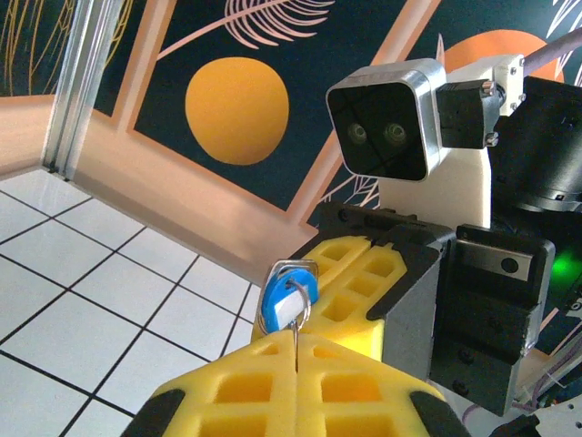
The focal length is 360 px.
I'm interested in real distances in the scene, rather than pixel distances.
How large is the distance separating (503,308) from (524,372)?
30.00 inches

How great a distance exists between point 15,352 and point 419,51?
626mm

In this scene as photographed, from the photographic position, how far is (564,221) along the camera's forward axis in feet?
0.680

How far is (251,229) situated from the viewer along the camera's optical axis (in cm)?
68.0

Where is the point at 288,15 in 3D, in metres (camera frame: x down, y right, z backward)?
(-0.309, -0.001, -0.540)

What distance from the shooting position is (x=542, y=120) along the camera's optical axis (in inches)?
6.81

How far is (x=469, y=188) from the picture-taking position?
14.7cm

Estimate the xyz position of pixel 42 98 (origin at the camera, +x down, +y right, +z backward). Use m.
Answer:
(-0.193, -0.391, -0.564)

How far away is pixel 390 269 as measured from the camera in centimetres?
12.7

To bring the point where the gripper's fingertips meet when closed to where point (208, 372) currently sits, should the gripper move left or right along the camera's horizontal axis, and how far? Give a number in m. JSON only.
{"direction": "left", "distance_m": 0.017}

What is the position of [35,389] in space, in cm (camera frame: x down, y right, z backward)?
(15.2, -22.9, -32.1)

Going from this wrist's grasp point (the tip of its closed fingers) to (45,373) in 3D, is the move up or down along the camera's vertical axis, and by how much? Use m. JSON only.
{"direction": "down", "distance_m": 0.111}

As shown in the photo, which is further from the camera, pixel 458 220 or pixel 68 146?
pixel 68 146

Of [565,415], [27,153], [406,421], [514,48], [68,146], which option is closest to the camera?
[406,421]

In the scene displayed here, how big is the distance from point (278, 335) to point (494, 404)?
0.105m

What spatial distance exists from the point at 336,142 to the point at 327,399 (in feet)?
1.841

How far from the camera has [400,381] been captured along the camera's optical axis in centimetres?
6.7

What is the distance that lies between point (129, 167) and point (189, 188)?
0.386 ft

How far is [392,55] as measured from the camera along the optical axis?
1.785 feet

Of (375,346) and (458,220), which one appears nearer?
(375,346)

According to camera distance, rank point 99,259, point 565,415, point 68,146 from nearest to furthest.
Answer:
point 565,415
point 99,259
point 68,146

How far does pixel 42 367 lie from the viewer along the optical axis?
33.9 centimetres

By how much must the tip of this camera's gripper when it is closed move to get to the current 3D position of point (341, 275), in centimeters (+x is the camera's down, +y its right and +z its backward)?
(-1.4, 1.7, -3.6)

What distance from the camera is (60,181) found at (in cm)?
58.9

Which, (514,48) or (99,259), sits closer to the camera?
(99,259)

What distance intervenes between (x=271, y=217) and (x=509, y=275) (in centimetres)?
54.4

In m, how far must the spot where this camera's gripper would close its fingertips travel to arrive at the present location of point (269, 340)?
0.013
